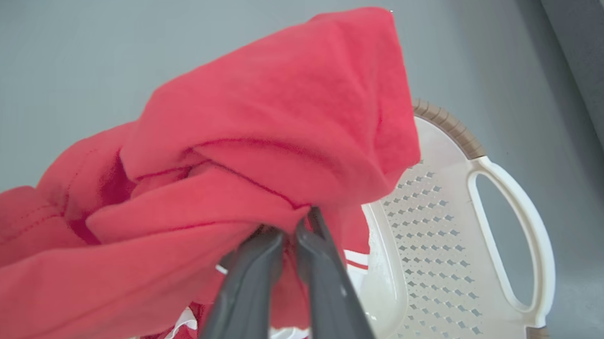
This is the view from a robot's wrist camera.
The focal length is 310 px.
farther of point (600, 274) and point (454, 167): Point (600, 274).
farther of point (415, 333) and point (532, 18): Point (532, 18).
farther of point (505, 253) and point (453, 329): Point (505, 253).
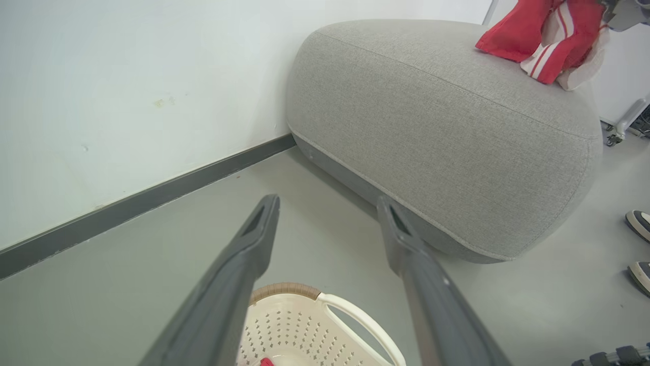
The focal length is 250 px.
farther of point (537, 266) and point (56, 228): Point (537, 266).
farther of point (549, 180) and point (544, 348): Point (544, 348).
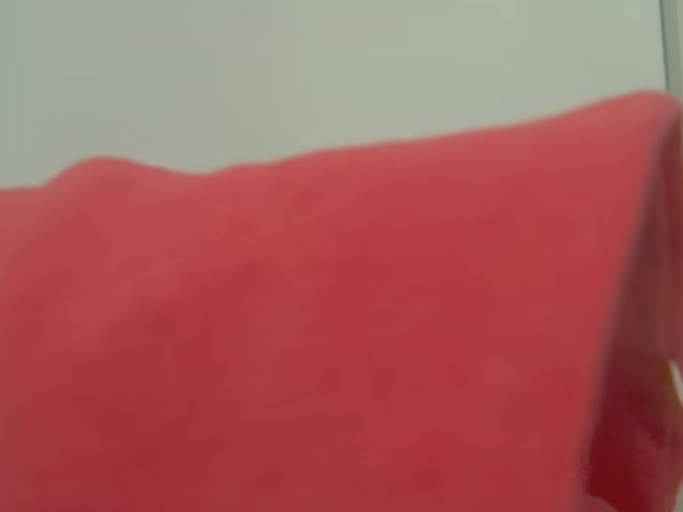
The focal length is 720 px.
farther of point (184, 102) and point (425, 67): Point (425, 67).
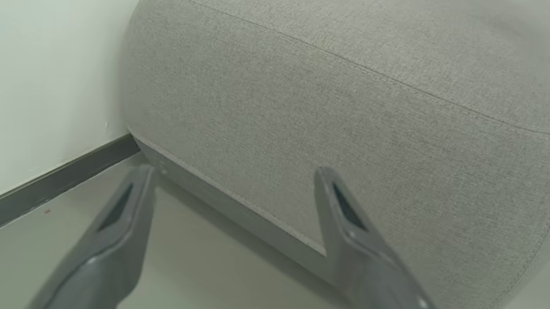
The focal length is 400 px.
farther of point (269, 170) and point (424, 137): Point (269, 170).
